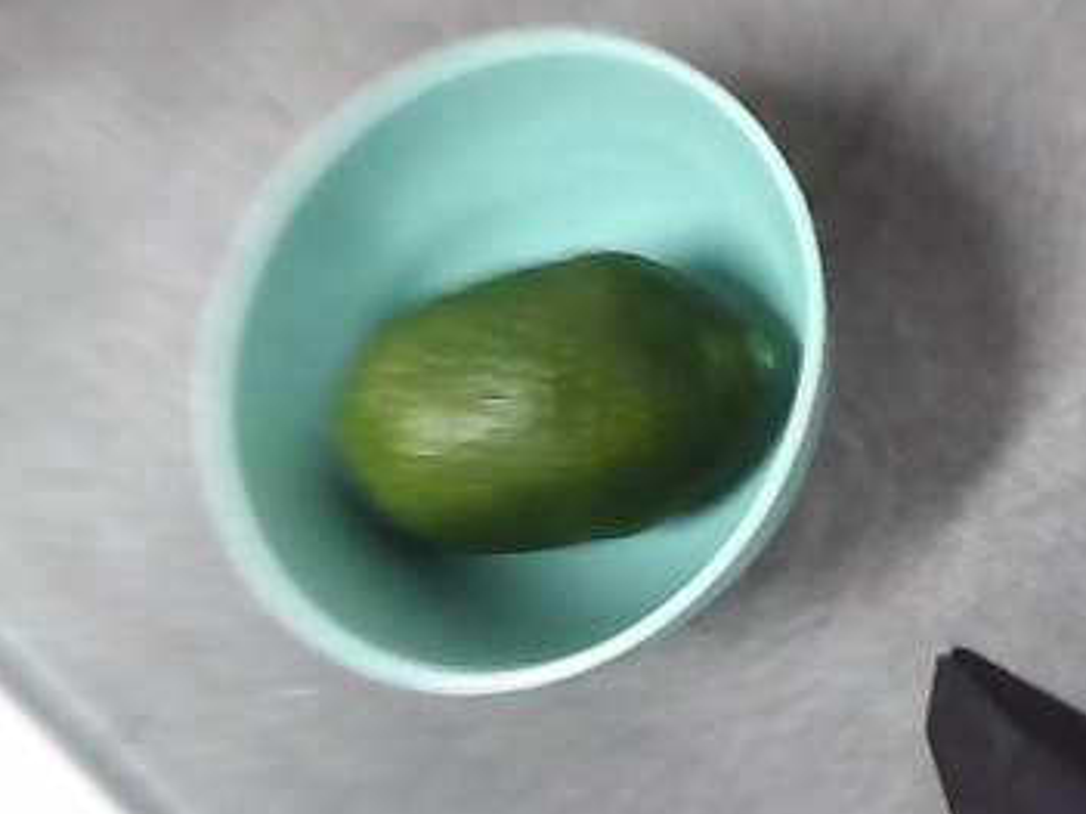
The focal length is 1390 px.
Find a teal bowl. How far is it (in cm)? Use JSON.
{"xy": [539, 143], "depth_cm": 27.9}
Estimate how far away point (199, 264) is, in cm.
35.9
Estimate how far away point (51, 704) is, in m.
0.349
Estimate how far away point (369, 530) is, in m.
0.280
